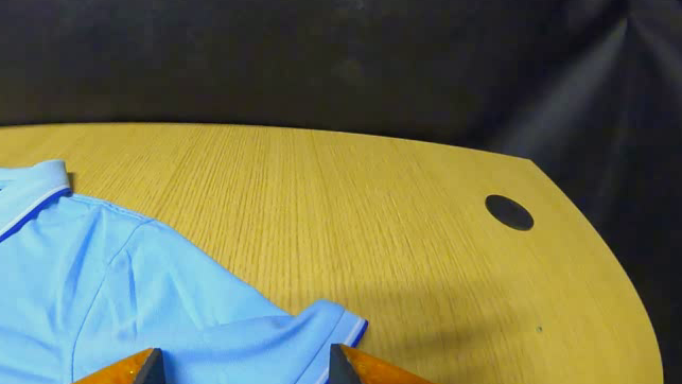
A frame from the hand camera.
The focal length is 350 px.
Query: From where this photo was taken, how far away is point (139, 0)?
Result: About 240 mm
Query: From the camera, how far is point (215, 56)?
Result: About 303 mm
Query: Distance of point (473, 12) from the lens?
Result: About 313 mm
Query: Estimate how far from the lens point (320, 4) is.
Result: About 287 mm
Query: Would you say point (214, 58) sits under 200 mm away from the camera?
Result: No
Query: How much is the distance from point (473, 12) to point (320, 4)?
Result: About 177 mm
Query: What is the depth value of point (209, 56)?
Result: About 302 mm
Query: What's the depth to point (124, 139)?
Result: About 293 mm
